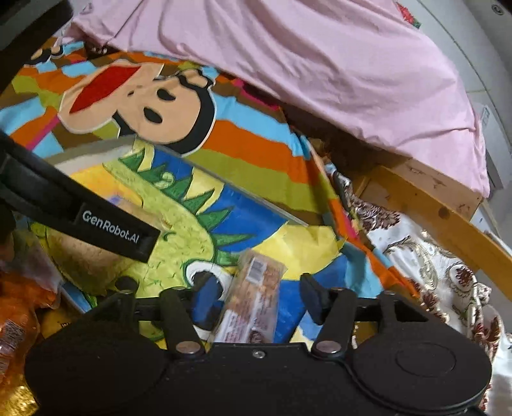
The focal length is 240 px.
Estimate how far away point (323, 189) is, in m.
0.434
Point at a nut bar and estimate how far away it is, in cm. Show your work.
Pixel: (253, 298)
Endpoints: (227, 294), (278, 307)
Size in the image = sqrt((278 - 227)^2 + (307 - 294)^2) = 53 px
Physical size ≈ 4.1 cm
Distance from the camera = focal length * physical size / size in the image = 240 * 4.1 / 53 = 18.6 cm
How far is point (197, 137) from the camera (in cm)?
42.6
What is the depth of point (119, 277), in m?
0.169
